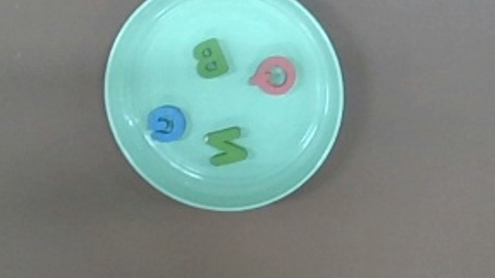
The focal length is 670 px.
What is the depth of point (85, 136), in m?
0.590
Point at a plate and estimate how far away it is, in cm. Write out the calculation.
Pixel: (222, 88)
Opposite edges: (105, 92), (342, 92)
Apparent size = 342 - 105 = 237 px
Real size ≈ 19.7 cm
Depth = focal length × real size / apparent size = 670 × 19.7 / 237 = 55.7 cm
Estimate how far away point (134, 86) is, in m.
0.568
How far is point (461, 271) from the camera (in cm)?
59.9
